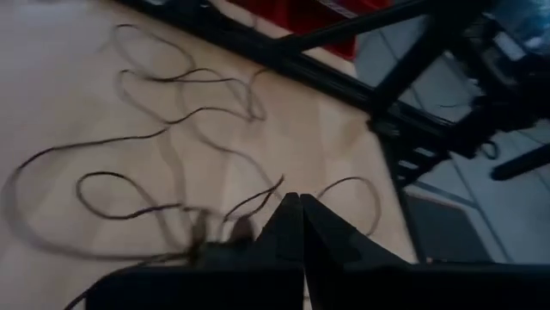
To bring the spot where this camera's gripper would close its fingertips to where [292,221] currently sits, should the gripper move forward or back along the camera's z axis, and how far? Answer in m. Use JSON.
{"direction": "back", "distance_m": 0.031}

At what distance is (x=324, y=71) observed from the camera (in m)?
0.510

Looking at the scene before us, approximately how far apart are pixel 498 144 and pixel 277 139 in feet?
1.719

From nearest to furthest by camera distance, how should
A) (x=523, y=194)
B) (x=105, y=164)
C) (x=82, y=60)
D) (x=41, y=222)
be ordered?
(x=41, y=222), (x=105, y=164), (x=82, y=60), (x=523, y=194)

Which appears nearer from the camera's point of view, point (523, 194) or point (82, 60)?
point (82, 60)

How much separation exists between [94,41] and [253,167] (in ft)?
0.793

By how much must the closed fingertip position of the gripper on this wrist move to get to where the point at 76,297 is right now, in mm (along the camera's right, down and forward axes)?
(-139, 71, 67)

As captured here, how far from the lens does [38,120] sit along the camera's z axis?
0.237m

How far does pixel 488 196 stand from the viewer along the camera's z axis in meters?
2.466

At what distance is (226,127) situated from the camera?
0.335 meters

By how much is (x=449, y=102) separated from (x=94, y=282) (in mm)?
3525

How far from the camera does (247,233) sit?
0.258 meters

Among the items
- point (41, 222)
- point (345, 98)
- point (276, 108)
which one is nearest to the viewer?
point (41, 222)

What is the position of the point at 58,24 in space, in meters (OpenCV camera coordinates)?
(-0.253, -0.153, 0.318)

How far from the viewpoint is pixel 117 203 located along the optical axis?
224 millimetres

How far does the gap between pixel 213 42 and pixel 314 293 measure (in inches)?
17.00

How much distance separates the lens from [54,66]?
27.9 cm

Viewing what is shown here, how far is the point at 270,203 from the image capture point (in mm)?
293

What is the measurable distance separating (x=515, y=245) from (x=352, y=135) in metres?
2.499

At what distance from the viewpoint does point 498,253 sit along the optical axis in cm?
195.7

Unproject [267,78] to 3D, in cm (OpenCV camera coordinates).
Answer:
(-1.5, -12.6, 44.7)

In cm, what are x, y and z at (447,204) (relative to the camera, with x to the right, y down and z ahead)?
(128.1, 35.3, 207.6)

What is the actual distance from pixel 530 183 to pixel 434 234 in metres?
2.312

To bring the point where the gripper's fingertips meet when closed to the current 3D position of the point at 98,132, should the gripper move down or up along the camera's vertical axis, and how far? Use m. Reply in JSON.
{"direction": "up", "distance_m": 0.042}

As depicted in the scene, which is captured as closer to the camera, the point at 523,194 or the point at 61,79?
the point at 61,79

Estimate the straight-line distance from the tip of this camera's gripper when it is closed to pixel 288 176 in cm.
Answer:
22.1
